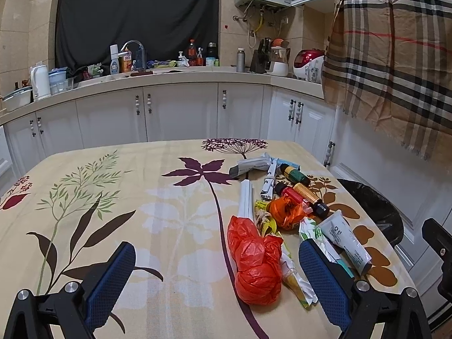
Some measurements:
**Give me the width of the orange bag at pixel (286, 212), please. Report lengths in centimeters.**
4.2 cm

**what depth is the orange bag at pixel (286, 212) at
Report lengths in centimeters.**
24.4 cm

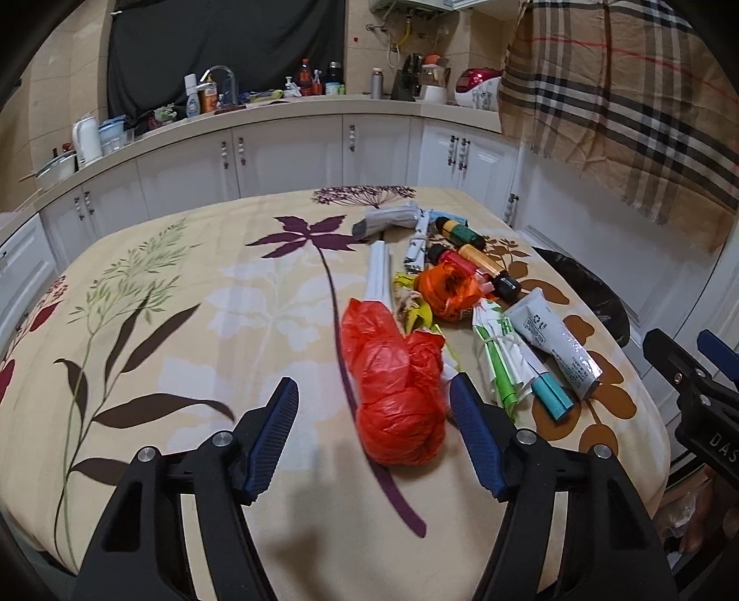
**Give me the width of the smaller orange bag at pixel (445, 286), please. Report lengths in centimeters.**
4.1 cm

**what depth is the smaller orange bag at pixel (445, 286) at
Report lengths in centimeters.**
19.8 cm

